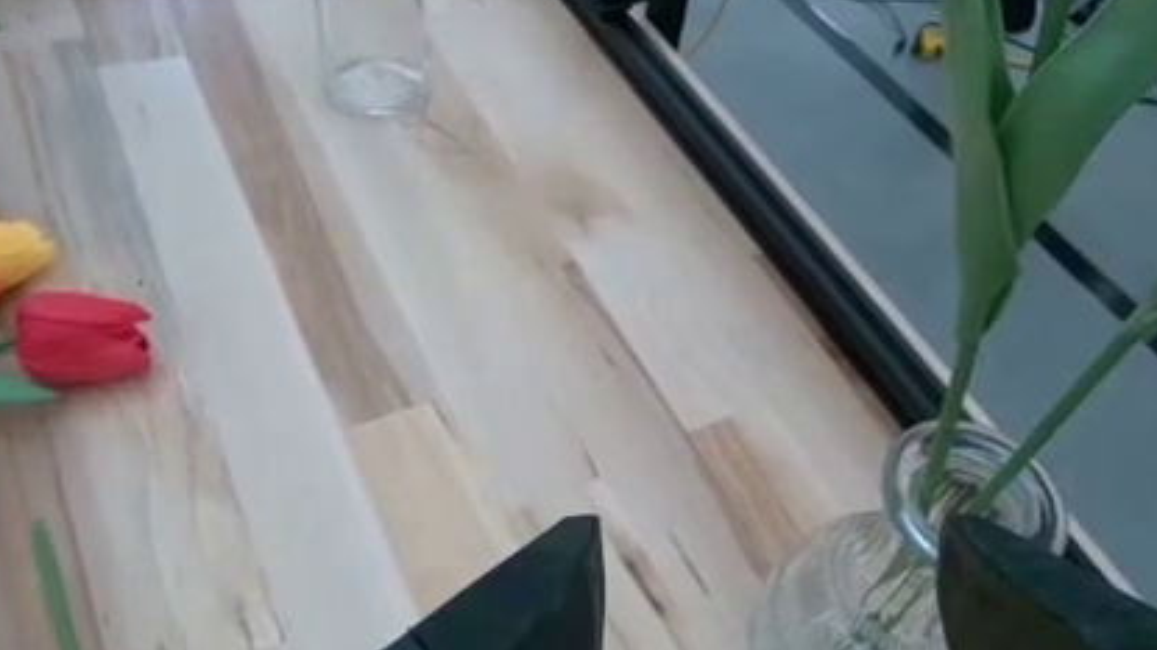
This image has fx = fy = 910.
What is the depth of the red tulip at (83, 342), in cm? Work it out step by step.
Real size ≈ 3.4 cm
Edges: (83, 294), (83, 383)
Size in pixels = 383 − 294 = 89 px
Distance = focal length × real size ÷ size in pixels = 910 × 3.4 ÷ 89 = 34.8 cm
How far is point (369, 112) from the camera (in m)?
0.481
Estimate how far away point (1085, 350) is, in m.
1.749
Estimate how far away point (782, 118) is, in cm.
204.3
